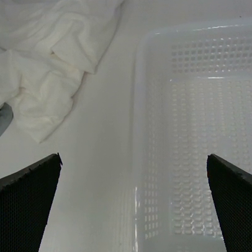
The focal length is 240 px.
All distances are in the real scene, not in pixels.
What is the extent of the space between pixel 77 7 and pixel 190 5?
229mm

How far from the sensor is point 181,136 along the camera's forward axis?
41.0 cm

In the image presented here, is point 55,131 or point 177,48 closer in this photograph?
point 177,48

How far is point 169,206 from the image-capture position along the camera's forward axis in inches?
15.00

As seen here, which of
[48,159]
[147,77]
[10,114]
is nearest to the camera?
[48,159]

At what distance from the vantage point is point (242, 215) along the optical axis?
0.097 meters

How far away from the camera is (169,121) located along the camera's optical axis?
16.60 inches

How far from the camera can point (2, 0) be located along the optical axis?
59.3 cm

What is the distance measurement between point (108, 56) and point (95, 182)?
0.814ft

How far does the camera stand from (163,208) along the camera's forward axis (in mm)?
377

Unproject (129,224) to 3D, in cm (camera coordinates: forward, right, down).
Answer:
(38.9, 0.6, 15.8)

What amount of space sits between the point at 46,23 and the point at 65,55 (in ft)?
0.325

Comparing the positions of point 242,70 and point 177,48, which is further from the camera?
point 242,70

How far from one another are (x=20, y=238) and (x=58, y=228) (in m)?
0.341

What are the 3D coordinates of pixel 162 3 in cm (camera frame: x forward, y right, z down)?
(50.1, 7.7, -25.6)

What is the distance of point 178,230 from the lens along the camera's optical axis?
1.214 feet

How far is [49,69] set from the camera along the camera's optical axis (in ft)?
1.490

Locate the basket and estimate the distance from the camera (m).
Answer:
(144, 129), 0.331 m
